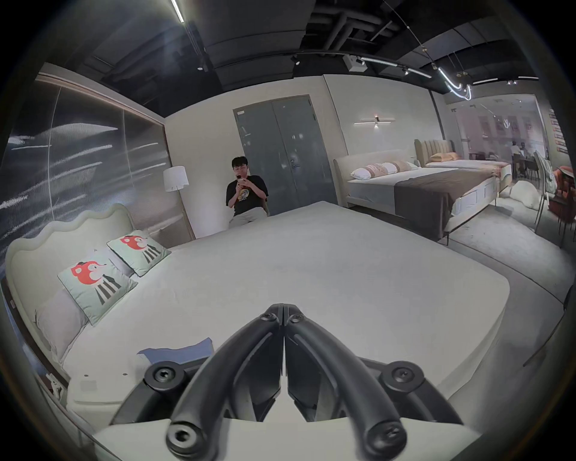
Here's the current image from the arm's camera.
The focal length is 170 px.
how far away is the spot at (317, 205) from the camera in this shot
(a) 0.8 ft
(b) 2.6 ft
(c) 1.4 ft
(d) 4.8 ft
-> (d) 4.8 ft
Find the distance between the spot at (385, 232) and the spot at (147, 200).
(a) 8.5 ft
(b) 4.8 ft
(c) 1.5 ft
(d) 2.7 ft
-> (a) 8.5 ft
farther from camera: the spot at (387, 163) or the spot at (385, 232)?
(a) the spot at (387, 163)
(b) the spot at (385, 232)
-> (a) the spot at (387, 163)
